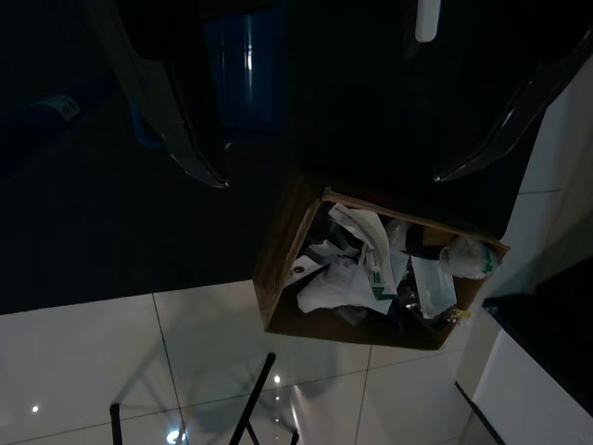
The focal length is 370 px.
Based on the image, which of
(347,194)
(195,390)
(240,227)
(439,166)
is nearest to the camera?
(439,166)

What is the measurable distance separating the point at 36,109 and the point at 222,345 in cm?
77.6

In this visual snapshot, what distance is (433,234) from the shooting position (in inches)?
26.32

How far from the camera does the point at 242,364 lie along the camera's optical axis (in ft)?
3.015

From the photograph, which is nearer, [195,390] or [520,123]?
[520,123]

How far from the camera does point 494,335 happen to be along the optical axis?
3.296 ft

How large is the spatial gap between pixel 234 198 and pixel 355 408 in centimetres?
79.2

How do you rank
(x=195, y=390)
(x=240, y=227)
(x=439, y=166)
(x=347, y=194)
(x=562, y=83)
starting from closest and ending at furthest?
(x=562, y=83)
(x=439, y=166)
(x=347, y=194)
(x=240, y=227)
(x=195, y=390)

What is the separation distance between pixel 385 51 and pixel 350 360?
2.493 ft

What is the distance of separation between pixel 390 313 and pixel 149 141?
55.5 cm

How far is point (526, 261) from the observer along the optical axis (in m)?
0.996

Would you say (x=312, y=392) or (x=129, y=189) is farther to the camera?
(x=312, y=392)

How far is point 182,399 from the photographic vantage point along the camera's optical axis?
0.931 m

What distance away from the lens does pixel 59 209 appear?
24.46 inches

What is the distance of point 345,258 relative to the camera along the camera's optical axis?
0.699 meters

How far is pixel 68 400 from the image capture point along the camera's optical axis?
0.847m

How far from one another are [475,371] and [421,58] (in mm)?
898

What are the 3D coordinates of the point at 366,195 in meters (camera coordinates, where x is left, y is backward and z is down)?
(-0.119, -0.643, -0.065)

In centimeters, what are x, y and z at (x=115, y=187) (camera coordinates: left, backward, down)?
(31.3, -62.5, -7.6)

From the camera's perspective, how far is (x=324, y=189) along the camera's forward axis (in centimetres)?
57.3

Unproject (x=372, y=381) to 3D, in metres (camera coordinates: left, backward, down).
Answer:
(-0.218, -1.073, 0.436)

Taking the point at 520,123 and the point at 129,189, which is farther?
the point at 129,189

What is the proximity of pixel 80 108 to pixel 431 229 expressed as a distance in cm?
58.9
